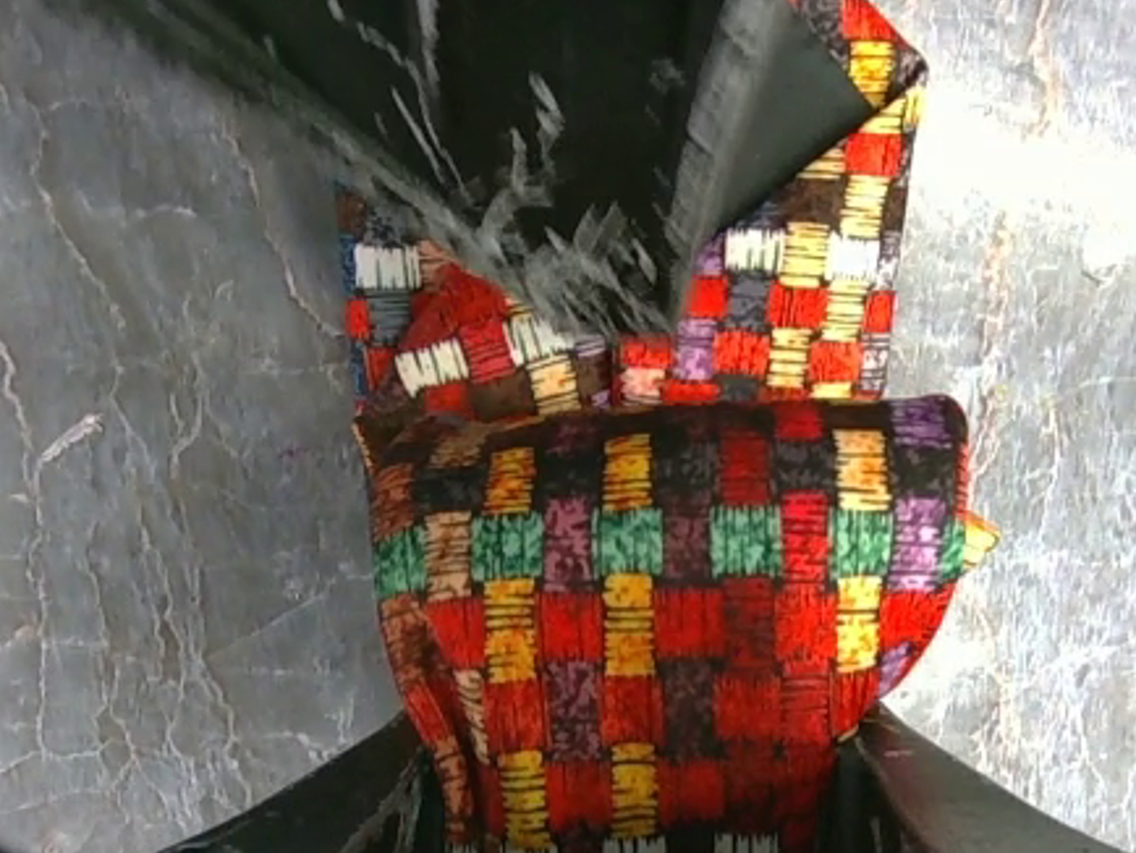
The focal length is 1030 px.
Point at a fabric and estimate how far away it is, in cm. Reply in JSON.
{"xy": [645, 608], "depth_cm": 9.8}
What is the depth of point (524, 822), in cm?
8.4
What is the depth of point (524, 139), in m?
0.087
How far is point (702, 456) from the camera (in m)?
0.100
